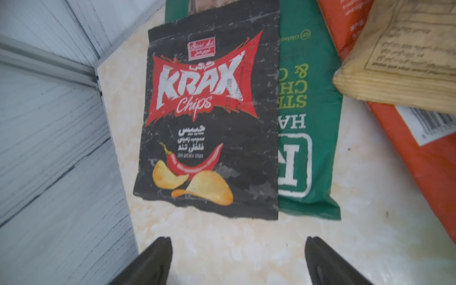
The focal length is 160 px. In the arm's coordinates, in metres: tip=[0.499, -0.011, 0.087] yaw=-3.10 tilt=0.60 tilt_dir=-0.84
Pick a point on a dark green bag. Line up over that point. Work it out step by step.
Dark green bag: at (308, 148)
Spot straight below the gripper: (254, 209)
Offset right in the image ≈ 0.043 m
Offset up in the image ≈ 0.050 m
Image right, in the arm's axes = (cos(yaw), sin(yaw)) = (cos(-3.10), sin(-3.10)) = (-0.999, -0.042)
Image up, in the arm's axes = (-sin(yaw), cos(yaw)) = (0.042, -0.999)
Move = offset right * image right + offset up * image up = 0.043 * (-0.999, -0.042) + 0.050 * (0.042, -0.999) = (-0.041, -0.052) m
Goal = tip + move = (0.499, -0.011) + (-0.041, -0.052) = (0.458, -0.063) m
Length of the move = sqrt((-0.041)^2 + (-0.052)^2) = 0.066 m
Lined up already (within 0.02 m)? 0.066 >= 0.02, so no
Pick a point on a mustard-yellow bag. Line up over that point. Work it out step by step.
Mustard-yellow bag: at (399, 61)
Spot straight below the gripper: (254, 209)
Offset right in the image ≈ 0.089 m
Offset up in the image ≈ 0.099 m
Image right, in the arm's axes = (cos(yaw), sin(yaw)) = (cos(-3.10), sin(-3.10)) = (-0.999, -0.042)
Image up, in the arm's axes = (-sin(yaw), cos(yaw)) = (0.042, -0.999)
Move = offset right * image right + offset up * image up = 0.089 * (-0.999, -0.042) + 0.099 * (0.042, -0.999) = (-0.085, -0.103) m
Goal = tip + move = (0.499, -0.011) + (-0.085, -0.103) = (0.414, -0.114) m
Length of the move = sqrt((-0.085)^2 + (-0.103)^2) = 0.134 m
Lined up already (within 0.02 m)? 0.134 >= 0.02, so no
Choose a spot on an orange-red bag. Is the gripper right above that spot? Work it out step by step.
Orange-red bag: at (419, 172)
Spot straight below the gripper: (254, 209)
Offset right in the image ≈ 0.107 m
Offset up in the image ≈ 0.037 m
Image right, in the arm's axes = (cos(yaw), sin(yaw)) = (cos(-3.10), sin(-3.10)) = (-0.999, -0.042)
Image up, in the arm's axes = (-sin(yaw), cos(yaw)) = (0.042, -0.999)
Move = offset right * image right + offset up * image up = 0.107 * (-0.999, -0.042) + 0.037 * (0.042, -0.999) = (-0.105, -0.041) m
Goal = tip + move = (0.499, -0.011) + (-0.105, -0.041) = (0.394, -0.052) m
Length of the move = sqrt((-0.105)^2 + (-0.041)^2) = 0.113 m
Lined up (within 0.02 m)? 0.113 >= 0.02, so no
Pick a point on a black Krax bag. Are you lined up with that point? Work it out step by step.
Black Krax bag: at (207, 123)
Spot straight below the gripper: (254, 209)
Offset right in the image ≈ -0.047 m
Offset up in the image ≈ 0.073 m
Image right, in the arm's axes = (cos(yaw), sin(yaw)) = (cos(-3.10), sin(-3.10)) = (-0.999, -0.042)
Image up, in the arm's axes = (-sin(yaw), cos(yaw)) = (0.042, -0.999)
Move = offset right * image right + offset up * image up = -0.047 * (-0.999, -0.042) + 0.073 * (0.042, -0.999) = (0.050, -0.071) m
Goal = tip + move = (0.499, -0.011) + (0.050, -0.071) = (0.549, -0.082) m
Length of the move = sqrt(0.050^2 + (-0.071)^2) = 0.087 m
Lined up (within 0.02 m)? 0.087 >= 0.02, so no
